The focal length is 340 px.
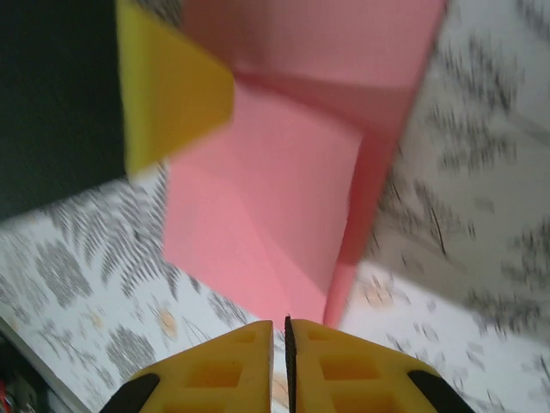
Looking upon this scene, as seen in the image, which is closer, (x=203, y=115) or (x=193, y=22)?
(x=203, y=115)

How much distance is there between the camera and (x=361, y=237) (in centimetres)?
11.2

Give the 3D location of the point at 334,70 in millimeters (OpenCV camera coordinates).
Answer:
(18, -42, 104)

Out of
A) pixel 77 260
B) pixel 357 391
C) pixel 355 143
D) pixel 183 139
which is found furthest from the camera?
pixel 77 260

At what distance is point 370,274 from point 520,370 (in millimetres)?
49

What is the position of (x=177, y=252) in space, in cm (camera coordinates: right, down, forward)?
(-4.9, 2.3, 16.5)

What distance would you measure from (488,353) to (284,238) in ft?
0.24

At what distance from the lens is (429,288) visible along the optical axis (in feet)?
0.34

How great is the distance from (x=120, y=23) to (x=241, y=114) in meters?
0.07

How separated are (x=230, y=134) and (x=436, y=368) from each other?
110mm

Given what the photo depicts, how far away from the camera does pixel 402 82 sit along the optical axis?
0.311 feet

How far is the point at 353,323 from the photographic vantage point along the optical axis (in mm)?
121

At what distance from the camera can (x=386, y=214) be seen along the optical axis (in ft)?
0.35

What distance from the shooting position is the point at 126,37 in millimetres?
63

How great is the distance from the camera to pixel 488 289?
9.5 centimetres

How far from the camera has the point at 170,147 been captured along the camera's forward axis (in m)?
0.08

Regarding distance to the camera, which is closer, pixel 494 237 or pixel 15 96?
pixel 15 96

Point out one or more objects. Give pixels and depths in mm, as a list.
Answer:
- paper (266, 214): 131 mm
